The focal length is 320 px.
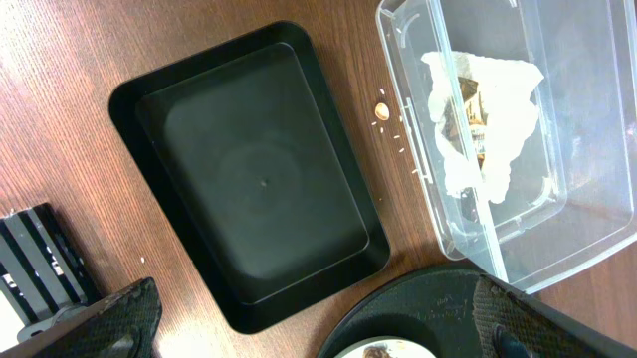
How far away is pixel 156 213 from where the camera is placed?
1.076ft

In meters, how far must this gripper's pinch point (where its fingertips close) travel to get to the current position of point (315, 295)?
0.285

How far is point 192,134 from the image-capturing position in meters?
0.324

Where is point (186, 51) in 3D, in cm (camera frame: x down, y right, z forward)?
(-12.4, -12.8, 30.8)

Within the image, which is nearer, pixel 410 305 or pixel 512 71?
pixel 512 71

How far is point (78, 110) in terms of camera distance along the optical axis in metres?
0.298

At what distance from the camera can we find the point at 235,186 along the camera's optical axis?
0.342m

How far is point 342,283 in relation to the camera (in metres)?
0.365

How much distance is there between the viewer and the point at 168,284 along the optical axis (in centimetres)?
34.3

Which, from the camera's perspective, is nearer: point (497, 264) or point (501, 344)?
point (501, 344)

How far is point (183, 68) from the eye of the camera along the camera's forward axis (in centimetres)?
29.7

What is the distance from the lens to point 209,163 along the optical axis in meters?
0.332

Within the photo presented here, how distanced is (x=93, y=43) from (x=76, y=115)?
6.8cm

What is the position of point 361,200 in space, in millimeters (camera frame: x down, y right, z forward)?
(23, 48, 367)

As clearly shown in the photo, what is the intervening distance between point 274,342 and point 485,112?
0.362 meters

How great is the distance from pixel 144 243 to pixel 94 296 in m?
0.069

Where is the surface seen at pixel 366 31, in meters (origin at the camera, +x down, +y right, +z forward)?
(-0.159, 0.050, 0.343)

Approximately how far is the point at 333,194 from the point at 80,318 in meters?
0.306

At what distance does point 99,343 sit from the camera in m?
0.069

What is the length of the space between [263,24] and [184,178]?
17.4 cm

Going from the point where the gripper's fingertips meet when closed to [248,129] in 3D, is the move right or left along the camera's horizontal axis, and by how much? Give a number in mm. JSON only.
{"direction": "left", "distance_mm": 73}

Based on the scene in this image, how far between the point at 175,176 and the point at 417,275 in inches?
11.98

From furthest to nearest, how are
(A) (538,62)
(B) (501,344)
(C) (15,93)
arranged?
(A) (538,62), (C) (15,93), (B) (501,344)

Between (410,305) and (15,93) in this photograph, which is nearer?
(15,93)

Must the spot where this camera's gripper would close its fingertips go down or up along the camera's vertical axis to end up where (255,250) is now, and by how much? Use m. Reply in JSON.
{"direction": "down", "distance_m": 0.044}

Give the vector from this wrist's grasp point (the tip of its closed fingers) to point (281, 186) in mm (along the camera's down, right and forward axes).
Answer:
(-27, -41, 257)

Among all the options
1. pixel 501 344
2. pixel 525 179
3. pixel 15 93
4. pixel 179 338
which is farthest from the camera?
pixel 525 179
